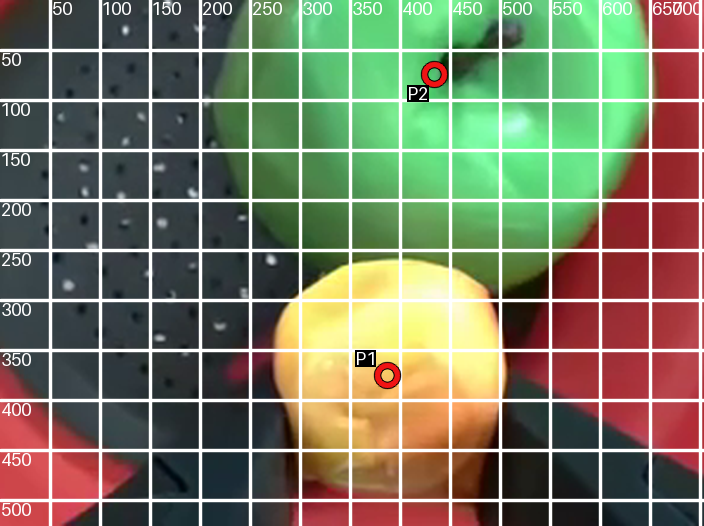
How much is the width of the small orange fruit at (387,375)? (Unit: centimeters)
2.7 centimeters
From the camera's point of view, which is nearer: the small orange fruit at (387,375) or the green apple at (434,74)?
the small orange fruit
